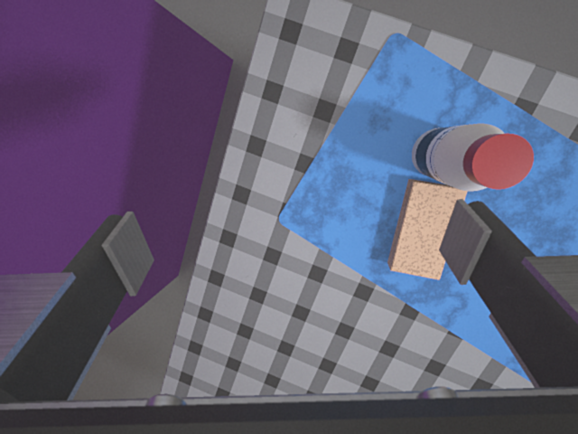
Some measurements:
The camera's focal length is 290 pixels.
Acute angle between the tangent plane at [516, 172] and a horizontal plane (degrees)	0°
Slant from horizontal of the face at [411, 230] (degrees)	0°
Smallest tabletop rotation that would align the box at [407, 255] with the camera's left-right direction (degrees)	82°
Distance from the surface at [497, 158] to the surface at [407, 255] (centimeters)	13.2 cm
